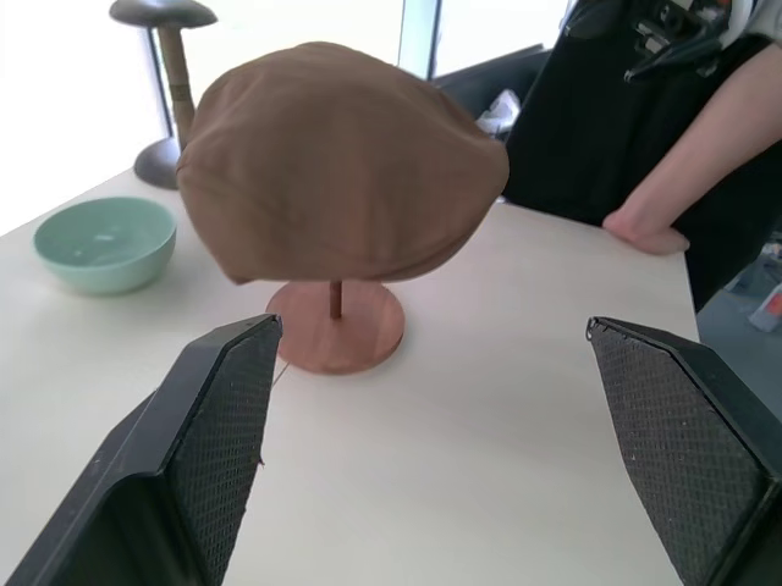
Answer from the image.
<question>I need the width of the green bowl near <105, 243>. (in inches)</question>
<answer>~5.0 in</answer>
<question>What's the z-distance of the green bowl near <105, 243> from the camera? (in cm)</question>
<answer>~51.7 cm</answer>
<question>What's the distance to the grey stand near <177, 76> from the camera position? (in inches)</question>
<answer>~24.9 in</answer>
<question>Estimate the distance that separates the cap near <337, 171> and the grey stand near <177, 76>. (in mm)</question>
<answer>~477 mm</answer>
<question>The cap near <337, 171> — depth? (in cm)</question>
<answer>~29.2 cm</answer>
